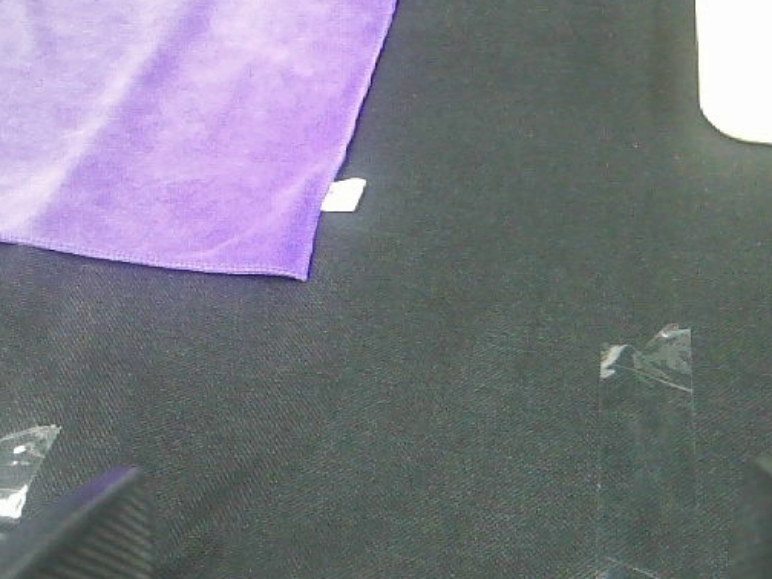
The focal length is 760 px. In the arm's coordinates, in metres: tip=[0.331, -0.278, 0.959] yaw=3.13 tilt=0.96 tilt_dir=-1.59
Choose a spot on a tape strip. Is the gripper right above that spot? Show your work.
Tape strip: at (645, 441)
Where the gripper would land: below the image
Gap right in the image ~ 0.108 m
Gap up in the image ~ 0.114 m
Image right, in the arm's axes = (cos(yaw), sin(yaw)) = (cos(3.13), sin(3.13)) = (-1.000, 0.012)
Image up, in the arm's axes = (-sin(yaw), cos(yaw)) = (-0.012, -1.000)
Move = gap right * image right + gap up * image up = 0.108 * (-1.000, 0.012) + 0.114 * (-0.012, -1.000) = (-0.109, -0.113) m
Target = tip + move = (0.331, -0.278) + (-0.109, -0.113) = (0.222, -0.391) m
Distance to move = sqrt((-0.109)**2 + (-0.113)**2) = 0.157 m
Lined up (within 0.02 m)? 0.157 >= 0.02, so no
